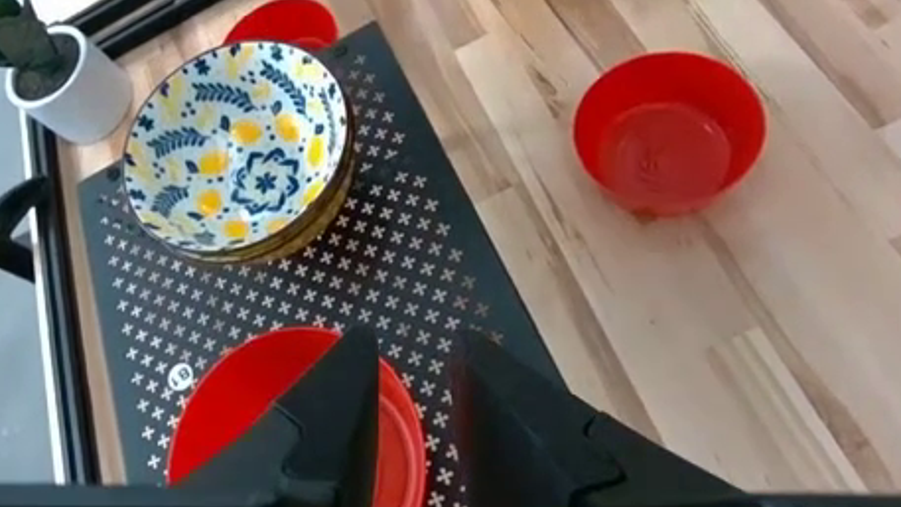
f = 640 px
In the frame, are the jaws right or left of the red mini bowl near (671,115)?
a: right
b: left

b: left

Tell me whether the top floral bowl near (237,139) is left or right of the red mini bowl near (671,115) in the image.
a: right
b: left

b: left

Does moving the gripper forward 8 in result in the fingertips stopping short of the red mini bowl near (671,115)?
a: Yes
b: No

a: Yes

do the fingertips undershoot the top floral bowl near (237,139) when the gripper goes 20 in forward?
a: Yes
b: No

b: No

